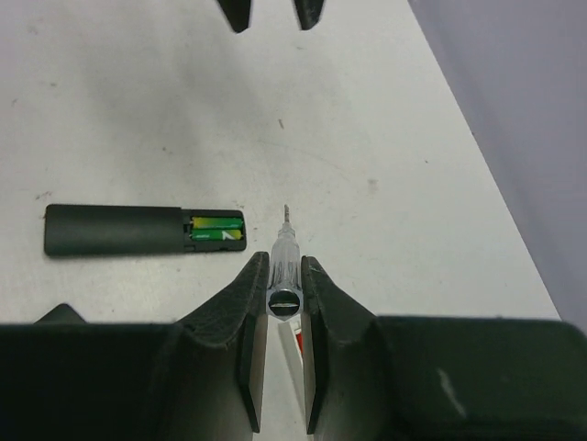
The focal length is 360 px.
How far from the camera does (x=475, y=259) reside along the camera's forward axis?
1.550 ft

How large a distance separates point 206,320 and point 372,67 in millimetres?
504

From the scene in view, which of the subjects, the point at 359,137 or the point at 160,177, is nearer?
the point at 160,177

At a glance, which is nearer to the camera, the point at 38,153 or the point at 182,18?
the point at 38,153

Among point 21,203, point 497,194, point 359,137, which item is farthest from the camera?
point 497,194

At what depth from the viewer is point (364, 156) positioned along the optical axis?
43.7 centimetres

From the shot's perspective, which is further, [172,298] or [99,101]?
[99,101]

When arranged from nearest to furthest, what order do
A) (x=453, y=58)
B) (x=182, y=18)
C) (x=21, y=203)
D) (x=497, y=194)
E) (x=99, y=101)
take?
(x=21, y=203), (x=99, y=101), (x=182, y=18), (x=497, y=194), (x=453, y=58)

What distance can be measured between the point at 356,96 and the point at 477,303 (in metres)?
0.30

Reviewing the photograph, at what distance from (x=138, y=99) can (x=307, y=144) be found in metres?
0.18

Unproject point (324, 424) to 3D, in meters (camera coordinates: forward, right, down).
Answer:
(0.074, 0.007, 0.042)

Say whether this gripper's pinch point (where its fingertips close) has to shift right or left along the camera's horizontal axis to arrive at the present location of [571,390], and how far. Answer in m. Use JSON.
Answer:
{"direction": "right", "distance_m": 0.027}

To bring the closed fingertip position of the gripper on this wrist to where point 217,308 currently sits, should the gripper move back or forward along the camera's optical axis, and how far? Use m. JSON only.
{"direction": "back", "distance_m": 0.060}

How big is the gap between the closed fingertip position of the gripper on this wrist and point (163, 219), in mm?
167

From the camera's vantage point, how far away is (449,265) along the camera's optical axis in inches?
17.50

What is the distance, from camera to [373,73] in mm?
503

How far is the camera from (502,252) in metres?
0.51

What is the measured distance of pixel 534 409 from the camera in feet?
0.10

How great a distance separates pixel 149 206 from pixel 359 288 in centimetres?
21.5

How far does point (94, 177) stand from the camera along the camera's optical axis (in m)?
0.28

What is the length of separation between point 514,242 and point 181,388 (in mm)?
599

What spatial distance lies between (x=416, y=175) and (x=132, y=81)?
348 millimetres

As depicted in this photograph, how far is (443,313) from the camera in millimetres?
412

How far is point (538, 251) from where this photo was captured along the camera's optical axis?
0.56 meters

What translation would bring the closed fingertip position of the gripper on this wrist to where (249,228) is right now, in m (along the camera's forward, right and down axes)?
(0.182, -0.036, -0.011)

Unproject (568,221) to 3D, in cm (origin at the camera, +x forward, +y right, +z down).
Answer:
(52.5, 40.7, 0.4)

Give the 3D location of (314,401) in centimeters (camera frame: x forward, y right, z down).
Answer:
(7.6, 0.5, 3.9)
